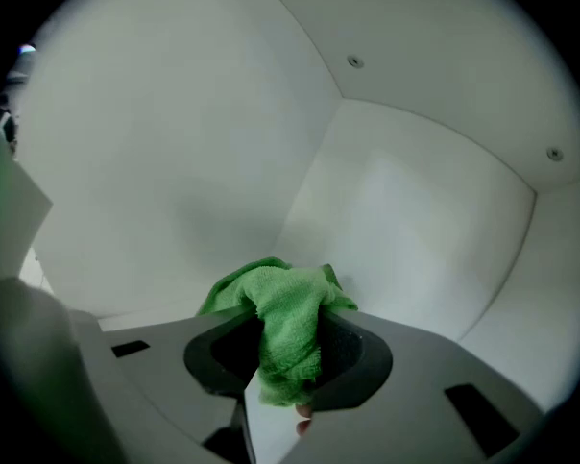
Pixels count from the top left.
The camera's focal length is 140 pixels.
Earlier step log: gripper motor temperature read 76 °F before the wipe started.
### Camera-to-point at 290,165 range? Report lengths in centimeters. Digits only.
14.9

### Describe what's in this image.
A wrist-view shot of a grey and black gripper with a bunched-up piece of fabric between its jaws, inside a white-walled enclosure.

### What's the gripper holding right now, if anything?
A green cloth.

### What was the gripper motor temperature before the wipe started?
It was 76 °F.

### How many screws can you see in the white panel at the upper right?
There are two screws visible.

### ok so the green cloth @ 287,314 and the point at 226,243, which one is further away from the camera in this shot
point at 226,243

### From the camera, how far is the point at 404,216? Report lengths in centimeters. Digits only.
11.9

